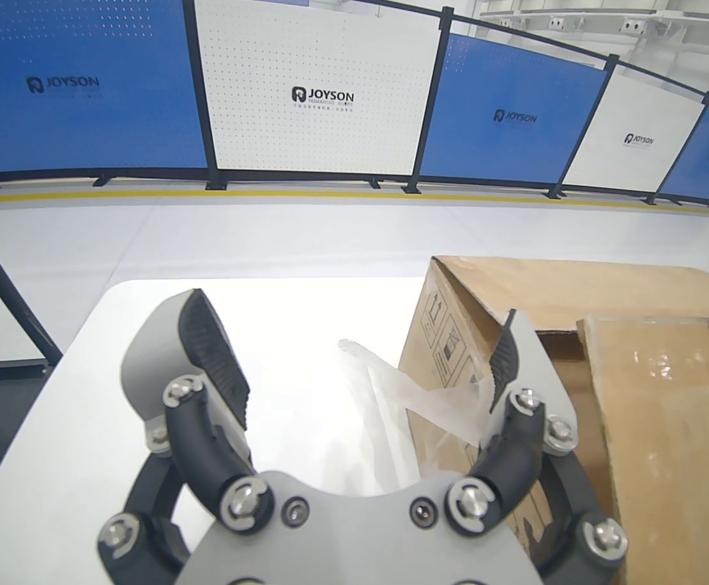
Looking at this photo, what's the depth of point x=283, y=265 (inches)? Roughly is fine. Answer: 61 in.
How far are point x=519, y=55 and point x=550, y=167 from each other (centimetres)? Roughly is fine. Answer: 103 cm or so.
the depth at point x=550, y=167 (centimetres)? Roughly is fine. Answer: The depth is 270 cm.
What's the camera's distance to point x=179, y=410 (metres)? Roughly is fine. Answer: 0.07 m.
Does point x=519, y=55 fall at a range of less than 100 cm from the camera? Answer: no
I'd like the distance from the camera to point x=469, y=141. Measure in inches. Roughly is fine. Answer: Roughly 95 in.
